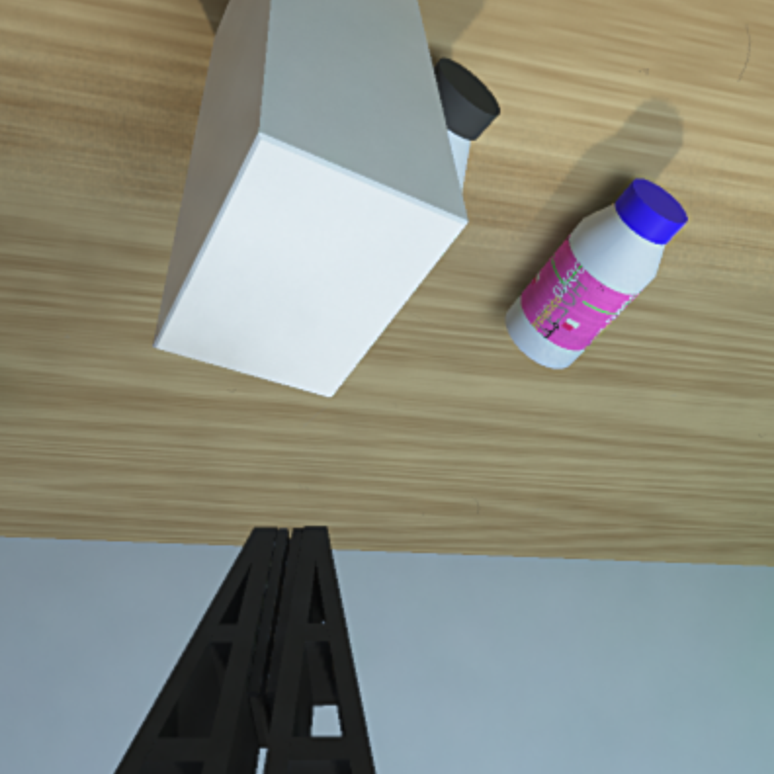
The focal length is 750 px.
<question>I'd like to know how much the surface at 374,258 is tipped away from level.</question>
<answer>0°.</answer>
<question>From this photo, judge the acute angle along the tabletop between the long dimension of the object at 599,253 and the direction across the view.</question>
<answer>64°.</answer>
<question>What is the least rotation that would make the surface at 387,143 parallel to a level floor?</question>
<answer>90°.</answer>
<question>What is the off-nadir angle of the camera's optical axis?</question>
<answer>51°.</answer>
